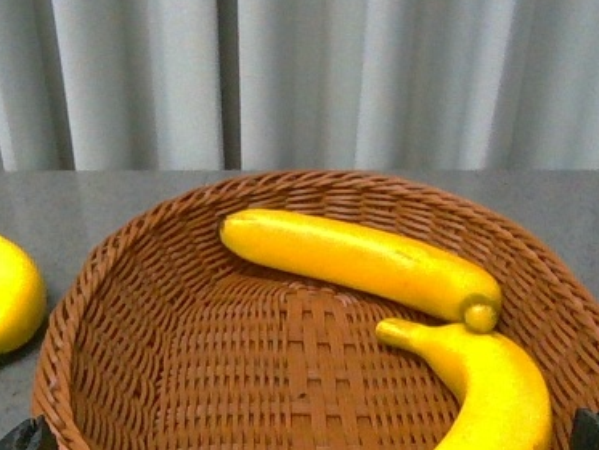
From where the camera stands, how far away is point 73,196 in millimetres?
597

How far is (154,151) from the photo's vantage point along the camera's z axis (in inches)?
27.33

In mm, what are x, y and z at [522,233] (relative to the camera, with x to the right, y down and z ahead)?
(129, 6, 386)

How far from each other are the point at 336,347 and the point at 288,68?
368mm

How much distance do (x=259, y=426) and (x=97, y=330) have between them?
3.68 inches

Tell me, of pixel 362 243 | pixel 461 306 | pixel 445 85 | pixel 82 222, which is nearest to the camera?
pixel 461 306

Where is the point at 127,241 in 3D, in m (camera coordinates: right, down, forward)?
(-0.100, 0.010, 0.366)

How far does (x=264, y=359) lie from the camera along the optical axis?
35.4cm

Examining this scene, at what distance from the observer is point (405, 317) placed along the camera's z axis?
0.396 m

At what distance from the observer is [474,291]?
353mm

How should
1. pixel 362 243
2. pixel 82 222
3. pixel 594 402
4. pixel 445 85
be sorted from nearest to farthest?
pixel 594 402 < pixel 362 243 < pixel 82 222 < pixel 445 85

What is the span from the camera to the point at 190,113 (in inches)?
25.91

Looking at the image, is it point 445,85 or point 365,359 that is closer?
point 365,359

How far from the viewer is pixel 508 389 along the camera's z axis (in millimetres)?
282

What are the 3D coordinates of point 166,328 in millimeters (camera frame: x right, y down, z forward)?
(-79, 61, 370)

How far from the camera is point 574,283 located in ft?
1.098

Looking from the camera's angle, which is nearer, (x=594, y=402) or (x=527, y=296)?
(x=594, y=402)

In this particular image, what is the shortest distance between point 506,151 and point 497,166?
1.7cm

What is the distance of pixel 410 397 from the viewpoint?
0.329 m

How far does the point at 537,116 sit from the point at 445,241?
1.109ft

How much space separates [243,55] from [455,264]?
347 millimetres

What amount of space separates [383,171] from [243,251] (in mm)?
302

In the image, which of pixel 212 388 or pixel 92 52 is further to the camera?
pixel 92 52
